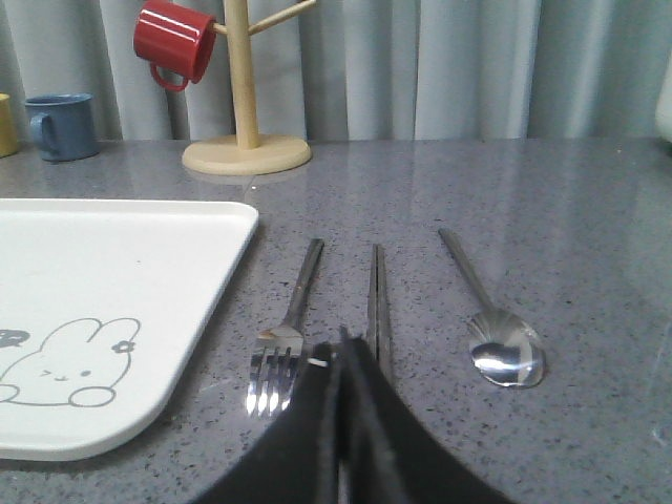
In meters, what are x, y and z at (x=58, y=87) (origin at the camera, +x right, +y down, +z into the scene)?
(-0.367, -0.204, 0.698)

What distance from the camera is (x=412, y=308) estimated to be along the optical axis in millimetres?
305

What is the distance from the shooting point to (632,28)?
62.9cm

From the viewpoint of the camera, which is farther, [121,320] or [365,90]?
[365,90]

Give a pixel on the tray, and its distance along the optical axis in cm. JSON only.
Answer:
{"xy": [127, 264], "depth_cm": 36.0}

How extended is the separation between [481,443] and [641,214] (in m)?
0.31

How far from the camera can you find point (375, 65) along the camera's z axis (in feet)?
2.14

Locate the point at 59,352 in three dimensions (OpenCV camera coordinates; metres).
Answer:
(-0.142, 0.059, 0.271)

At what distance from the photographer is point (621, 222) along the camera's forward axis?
0.42 m

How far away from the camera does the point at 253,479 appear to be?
66mm

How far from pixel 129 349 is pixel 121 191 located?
0.883ft

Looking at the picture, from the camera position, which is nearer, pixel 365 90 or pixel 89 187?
pixel 89 187

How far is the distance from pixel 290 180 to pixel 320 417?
0.46 metres

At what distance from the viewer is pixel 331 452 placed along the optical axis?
0.07 m

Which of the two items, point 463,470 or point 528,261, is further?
point 528,261

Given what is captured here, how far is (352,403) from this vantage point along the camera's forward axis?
0.09 m

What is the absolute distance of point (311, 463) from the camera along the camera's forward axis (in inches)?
2.73
